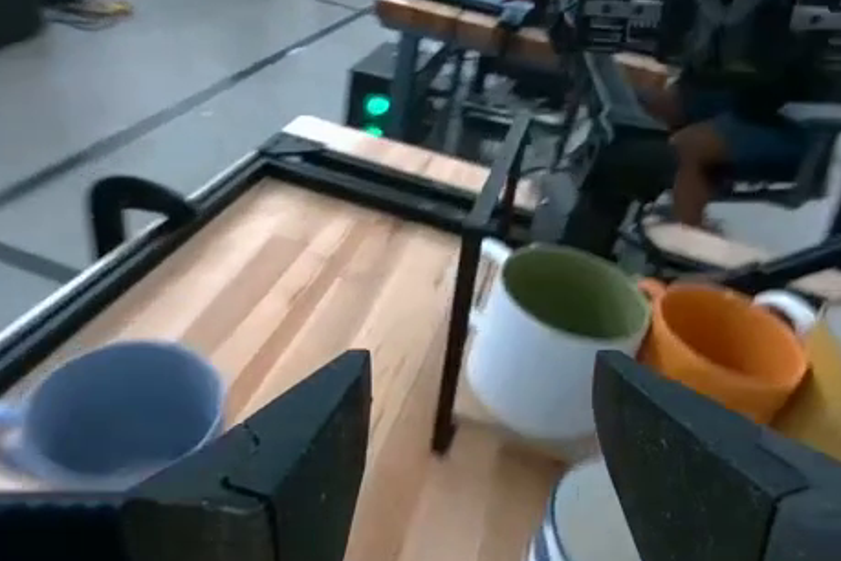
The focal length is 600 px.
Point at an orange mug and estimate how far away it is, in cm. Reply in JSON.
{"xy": [722, 345], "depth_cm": 37.9}
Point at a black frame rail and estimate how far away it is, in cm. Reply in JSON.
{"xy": [479, 215], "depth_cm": 33.0}
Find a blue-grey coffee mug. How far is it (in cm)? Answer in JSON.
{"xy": [125, 409], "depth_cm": 31.2}
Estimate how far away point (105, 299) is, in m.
0.463
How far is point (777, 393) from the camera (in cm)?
31.7
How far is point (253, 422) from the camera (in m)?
0.076
